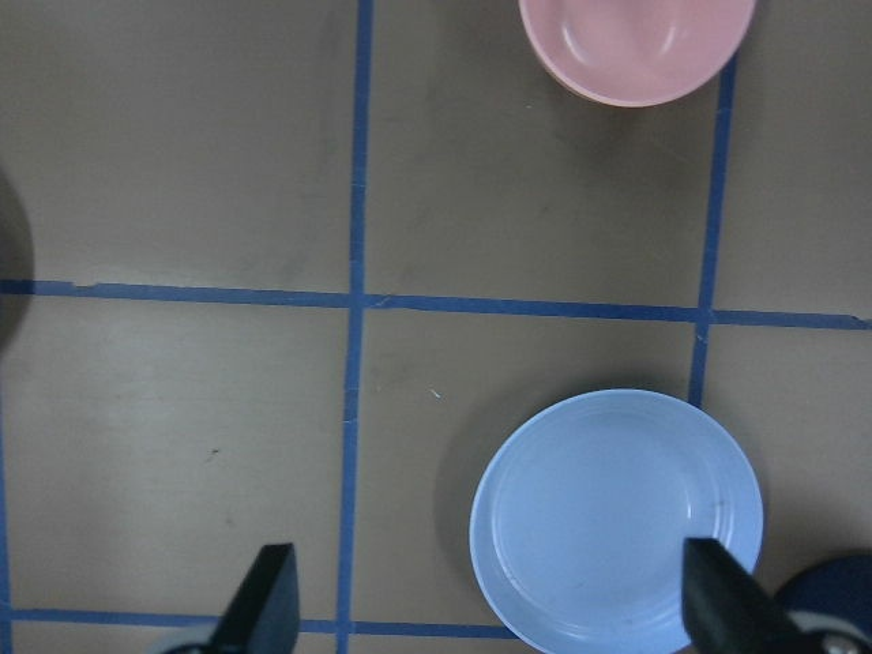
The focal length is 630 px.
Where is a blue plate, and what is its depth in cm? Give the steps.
Location: (616, 517)
Edges: (470, 521), (763, 521)
Size in pixels = 763 − 470 = 293 px
Real size ≈ 19.9 cm
Distance from the camera = focal length × real size / size in pixels = 630 × 19.9 / 293 = 42.8 cm
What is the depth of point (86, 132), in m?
0.416
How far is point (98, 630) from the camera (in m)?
0.454
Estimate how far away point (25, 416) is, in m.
0.437
